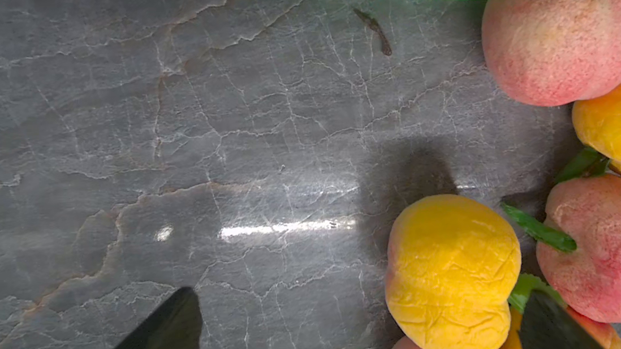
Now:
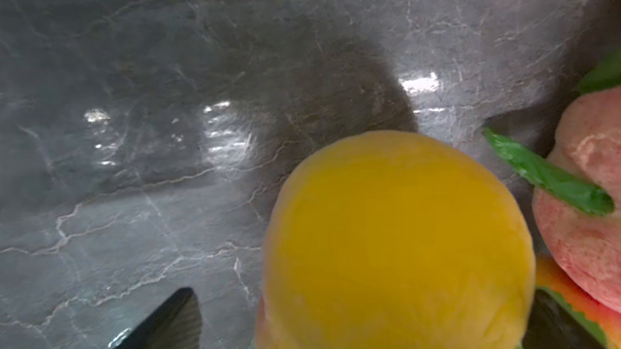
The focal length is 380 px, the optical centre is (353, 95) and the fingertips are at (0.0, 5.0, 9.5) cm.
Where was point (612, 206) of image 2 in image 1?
[575, 246]
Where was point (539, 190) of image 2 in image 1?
[538, 241]
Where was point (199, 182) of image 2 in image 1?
[349, 219]
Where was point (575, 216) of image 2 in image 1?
[557, 255]
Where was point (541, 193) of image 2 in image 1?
[539, 243]
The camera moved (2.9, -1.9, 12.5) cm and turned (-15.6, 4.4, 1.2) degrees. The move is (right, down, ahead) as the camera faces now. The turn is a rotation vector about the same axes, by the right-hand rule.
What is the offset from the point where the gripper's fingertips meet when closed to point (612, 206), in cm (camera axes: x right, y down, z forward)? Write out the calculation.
Match in image 1: (575, 246)
Lens distortion: small
Without the rotation = (575, 246) rotated by (15.6, -4.4, -1.2) degrees = (527, 128)
Shift in x = 527 - 612 = -85 px
Pixels from centre = 527 - 353 = 174 px
Depth = (focal length × move right - pixels from centre × move ahead) / shift = (380 × 2.9 - 174 × 12.5) / (-85) = (1102 - 2175) / (-85) = -1073 / (-85) = 12.6 cm
Right of the camera ≈ 8.6 cm
Down from the camera ≈ 3.5 cm
Offset = (right, down, depth) - fingertips = (8.6, 3.5, 12.6) - (0.0, 5.0, 9.5) = (8.6, -1.5, 3.1) cm
Between the fingers? no
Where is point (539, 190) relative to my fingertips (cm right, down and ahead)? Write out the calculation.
Match in image 1: (538, 241)
Lens distortion: small, but non-square pixels can throw off triangulation
Estimated depth ≈ 15.6 cm
Right of the camera ≈ 7.6 cm
Down from the camera ≈ 3.6 cm
Offset = (right, down, depth) - fingertips = (7.6, 3.6, 15.6) - (0.0, 5.0, 9.5) = (7.6, -1.4, 6.1) cm
Between the fingers? no
